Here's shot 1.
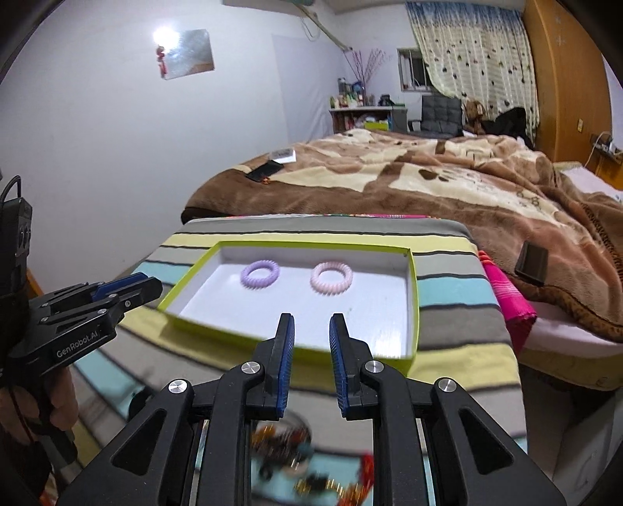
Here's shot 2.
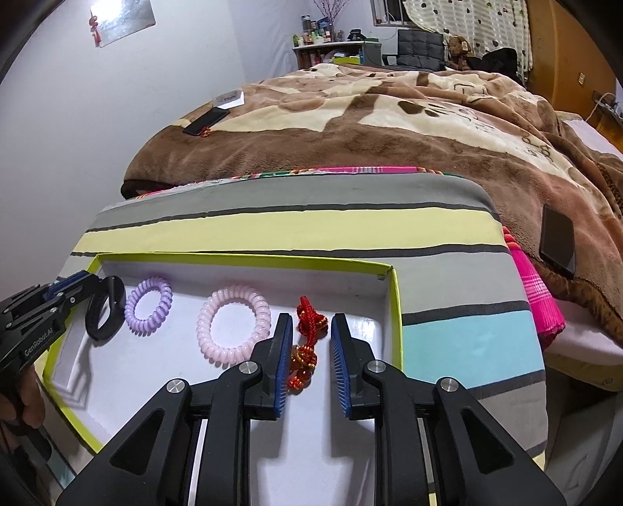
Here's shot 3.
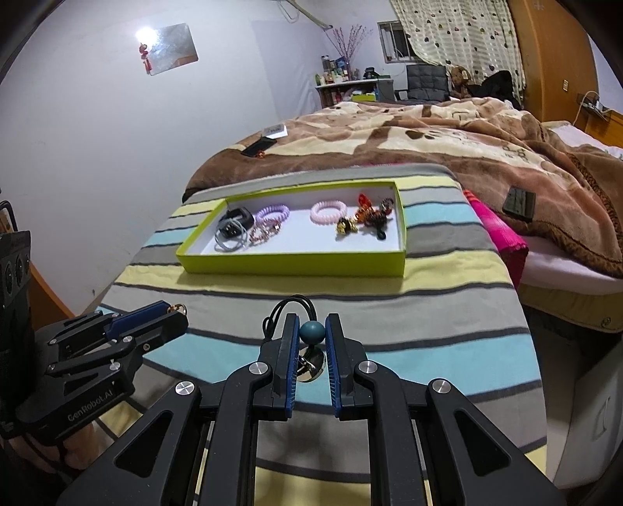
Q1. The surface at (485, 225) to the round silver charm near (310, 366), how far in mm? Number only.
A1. 412

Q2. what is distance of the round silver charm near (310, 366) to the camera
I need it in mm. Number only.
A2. 113

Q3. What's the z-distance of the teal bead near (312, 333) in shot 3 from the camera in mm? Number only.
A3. 115

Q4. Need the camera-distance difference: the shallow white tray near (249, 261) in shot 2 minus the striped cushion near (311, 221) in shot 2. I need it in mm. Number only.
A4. -54

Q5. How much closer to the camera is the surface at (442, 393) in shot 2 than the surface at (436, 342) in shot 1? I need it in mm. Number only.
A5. 140

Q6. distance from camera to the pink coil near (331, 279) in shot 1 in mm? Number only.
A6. 292

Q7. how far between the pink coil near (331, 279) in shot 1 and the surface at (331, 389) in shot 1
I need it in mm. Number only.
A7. 141

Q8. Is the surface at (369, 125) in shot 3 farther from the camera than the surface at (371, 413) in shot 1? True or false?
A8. true

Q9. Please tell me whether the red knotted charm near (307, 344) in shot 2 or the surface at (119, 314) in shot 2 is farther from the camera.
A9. surface at (119, 314) in shot 2

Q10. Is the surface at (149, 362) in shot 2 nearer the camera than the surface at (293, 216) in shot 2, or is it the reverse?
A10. surface at (149, 362) in shot 2

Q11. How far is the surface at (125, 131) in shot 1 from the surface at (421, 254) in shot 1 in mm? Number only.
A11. 1617

